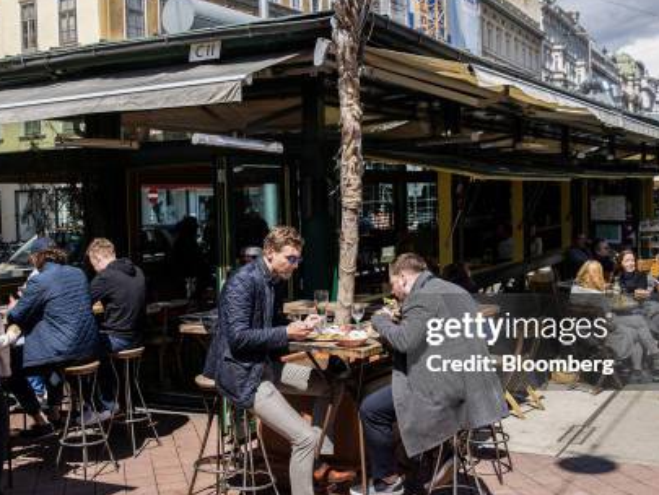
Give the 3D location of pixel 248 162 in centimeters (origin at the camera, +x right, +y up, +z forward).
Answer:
(-65, 68, 672)

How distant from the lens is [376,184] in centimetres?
921

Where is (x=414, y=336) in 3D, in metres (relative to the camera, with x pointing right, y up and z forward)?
(0.45, -0.47, 4.47)

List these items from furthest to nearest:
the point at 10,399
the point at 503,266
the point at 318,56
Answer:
the point at 503,266
the point at 10,399
the point at 318,56

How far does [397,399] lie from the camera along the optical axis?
460cm

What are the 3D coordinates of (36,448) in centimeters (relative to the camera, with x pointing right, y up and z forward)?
(-227, -156, 653)

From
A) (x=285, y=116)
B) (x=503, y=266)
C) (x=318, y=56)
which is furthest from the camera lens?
(x=503, y=266)

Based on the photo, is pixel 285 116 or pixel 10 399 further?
pixel 285 116

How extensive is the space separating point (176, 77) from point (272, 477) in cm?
354

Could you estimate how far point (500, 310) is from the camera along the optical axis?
6895 mm

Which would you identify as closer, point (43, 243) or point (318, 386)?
point (318, 386)

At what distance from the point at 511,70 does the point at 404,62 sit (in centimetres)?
321

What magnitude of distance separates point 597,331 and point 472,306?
11.3 ft

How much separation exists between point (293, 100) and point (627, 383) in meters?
4.29

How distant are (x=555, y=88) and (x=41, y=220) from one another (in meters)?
6.08

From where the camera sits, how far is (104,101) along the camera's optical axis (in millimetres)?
6870

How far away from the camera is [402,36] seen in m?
7.33

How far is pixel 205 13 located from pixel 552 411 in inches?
184

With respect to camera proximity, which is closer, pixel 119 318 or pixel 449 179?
pixel 119 318

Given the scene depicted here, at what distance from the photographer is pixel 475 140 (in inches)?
394

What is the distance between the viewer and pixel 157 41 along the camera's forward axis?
286 inches

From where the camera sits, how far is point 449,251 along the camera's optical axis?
10.5 m

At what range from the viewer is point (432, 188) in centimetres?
1034
